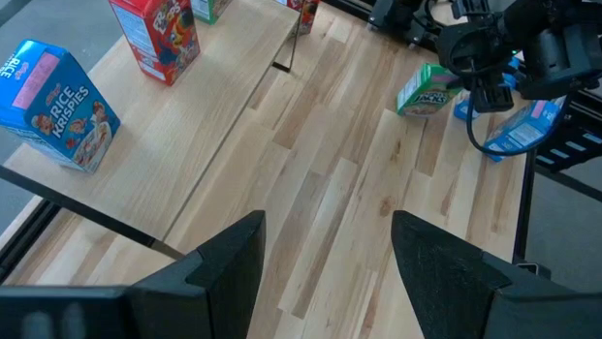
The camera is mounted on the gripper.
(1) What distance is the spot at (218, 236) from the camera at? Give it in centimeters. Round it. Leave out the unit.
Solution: 8
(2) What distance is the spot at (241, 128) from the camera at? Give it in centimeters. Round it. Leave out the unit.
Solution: 57
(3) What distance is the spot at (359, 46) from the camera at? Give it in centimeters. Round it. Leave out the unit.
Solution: 69
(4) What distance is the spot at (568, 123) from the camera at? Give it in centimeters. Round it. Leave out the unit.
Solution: 73
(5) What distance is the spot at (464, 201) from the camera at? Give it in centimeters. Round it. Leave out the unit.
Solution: 59
